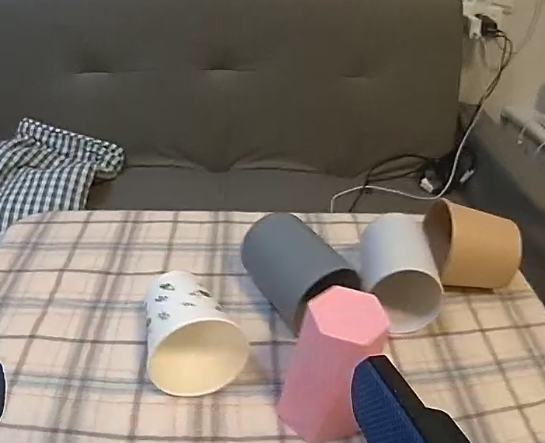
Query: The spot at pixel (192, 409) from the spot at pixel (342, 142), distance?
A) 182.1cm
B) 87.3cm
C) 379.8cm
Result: B
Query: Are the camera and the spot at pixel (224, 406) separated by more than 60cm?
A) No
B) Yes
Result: A
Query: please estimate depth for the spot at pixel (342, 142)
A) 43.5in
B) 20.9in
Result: A
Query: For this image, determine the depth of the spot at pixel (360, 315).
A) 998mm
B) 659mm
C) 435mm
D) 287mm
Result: D
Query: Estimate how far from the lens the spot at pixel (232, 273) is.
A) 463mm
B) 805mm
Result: A
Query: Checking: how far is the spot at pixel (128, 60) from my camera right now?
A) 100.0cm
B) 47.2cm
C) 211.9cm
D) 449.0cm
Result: A
